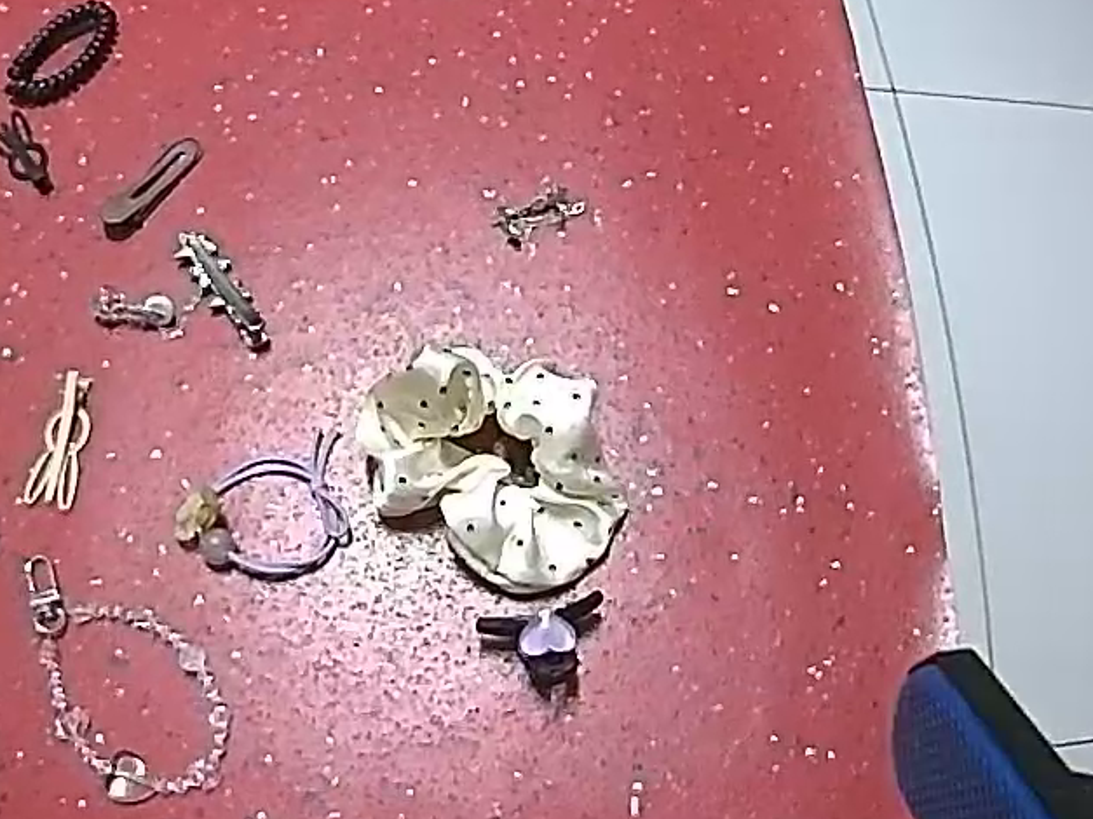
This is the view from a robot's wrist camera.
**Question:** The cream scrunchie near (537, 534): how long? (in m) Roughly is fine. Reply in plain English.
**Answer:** It's 0.10 metres long.

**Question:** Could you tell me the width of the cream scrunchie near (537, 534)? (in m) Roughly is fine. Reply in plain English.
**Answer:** Probably around 0.07 metres.

